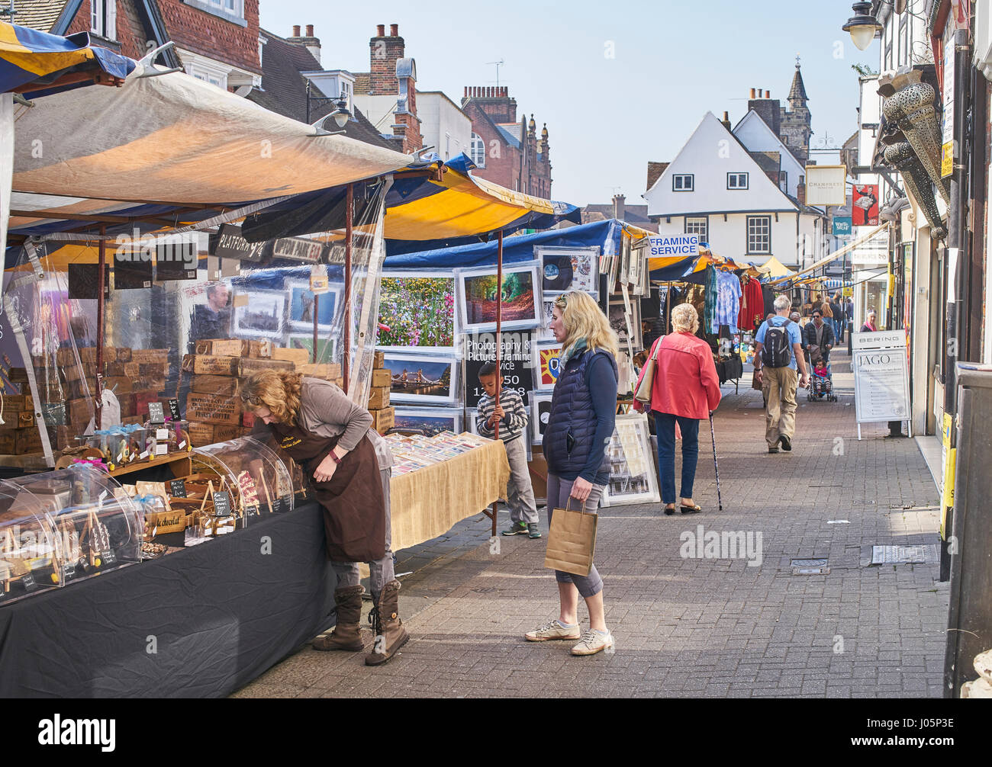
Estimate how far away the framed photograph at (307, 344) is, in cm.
689.8
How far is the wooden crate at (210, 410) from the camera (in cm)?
668.8
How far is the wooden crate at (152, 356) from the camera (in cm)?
705.5
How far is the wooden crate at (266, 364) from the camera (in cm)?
674.2
